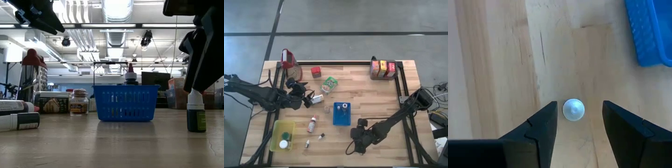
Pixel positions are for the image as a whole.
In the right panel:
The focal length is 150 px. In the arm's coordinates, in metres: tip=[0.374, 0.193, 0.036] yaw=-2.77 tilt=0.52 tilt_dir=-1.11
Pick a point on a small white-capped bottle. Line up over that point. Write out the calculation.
Small white-capped bottle: at (573, 109)
Spot straight below the gripper: (583, 109)
Offset right in the picture ≈ -0.008 m
Offset up in the picture ≈ 0.000 m
Picture right, in the arm's axes = (cos(yaw), sin(yaw)) = (cos(-2.77), sin(-2.77)) = (-0.932, -0.363)
Picture up, in the arm's axes = (-sin(yaw), cos(yaw)) = (0.363, -0.932)
Move = offset right × picture right + offset up × picture up = -0.008 × (-0.932, -0.363) + 0.000 × (0.363, -0.932) = (0.007, 0.003) m
Goal = tip + move = (0.374, 0.193) + (0.007, 0.003) = (0.381, 0.196) m
Distance to move = √(0.007² + 0.003²) = 0.008 m
Lined up before the move (within 0.02 m)? 0.008 < 0.02, so yes
